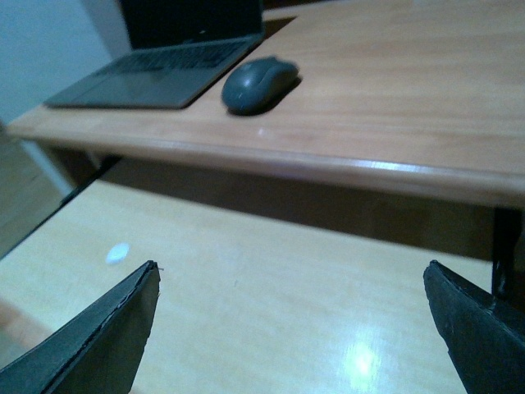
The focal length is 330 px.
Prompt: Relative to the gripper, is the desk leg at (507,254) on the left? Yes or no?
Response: no

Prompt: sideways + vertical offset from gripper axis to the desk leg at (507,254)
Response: 0.173 m right; 0.084 m down

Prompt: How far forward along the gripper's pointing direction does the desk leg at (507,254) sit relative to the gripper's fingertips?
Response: 0.112 m

